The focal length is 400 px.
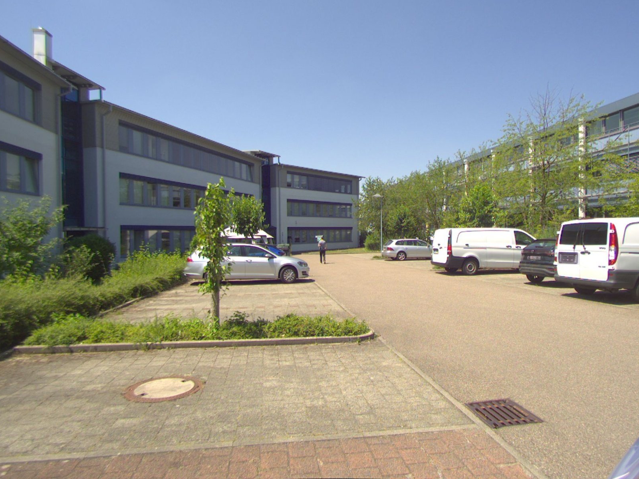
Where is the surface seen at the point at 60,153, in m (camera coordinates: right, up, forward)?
(-13.21, 4.25, 20.86)

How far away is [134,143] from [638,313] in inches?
1098

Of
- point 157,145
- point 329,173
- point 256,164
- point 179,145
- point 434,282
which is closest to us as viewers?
point 434,282

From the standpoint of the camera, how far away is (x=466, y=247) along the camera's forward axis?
15599 millimetres

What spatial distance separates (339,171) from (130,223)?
30.7m

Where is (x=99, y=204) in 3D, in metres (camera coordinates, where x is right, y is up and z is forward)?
(-12.91, 1.97, 23.97)

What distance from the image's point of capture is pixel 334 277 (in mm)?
16068

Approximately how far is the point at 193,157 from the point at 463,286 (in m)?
26.3

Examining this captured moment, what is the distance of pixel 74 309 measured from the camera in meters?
7.53

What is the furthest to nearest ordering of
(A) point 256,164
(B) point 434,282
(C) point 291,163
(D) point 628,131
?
(C) point 291,163 > (A) point 256,164 > (D) point 628,131 > (B) point 434,282

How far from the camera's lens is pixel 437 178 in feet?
126

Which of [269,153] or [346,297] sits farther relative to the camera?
[269,153]

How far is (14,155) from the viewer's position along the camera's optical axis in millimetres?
18356

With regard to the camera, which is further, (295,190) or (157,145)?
(295,190)

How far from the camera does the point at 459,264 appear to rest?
15.5m

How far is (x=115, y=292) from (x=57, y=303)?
8.99ft

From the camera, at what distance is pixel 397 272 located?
1712cm

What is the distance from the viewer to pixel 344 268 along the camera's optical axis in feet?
67.9

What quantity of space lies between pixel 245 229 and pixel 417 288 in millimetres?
8041

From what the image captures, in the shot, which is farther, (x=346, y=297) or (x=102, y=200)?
(x=102, y=200)

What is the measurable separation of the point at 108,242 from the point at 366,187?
29.6 metres

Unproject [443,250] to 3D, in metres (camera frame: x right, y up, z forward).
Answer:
(5.13, -0.45, 16.18)

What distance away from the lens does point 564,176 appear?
82.5ft
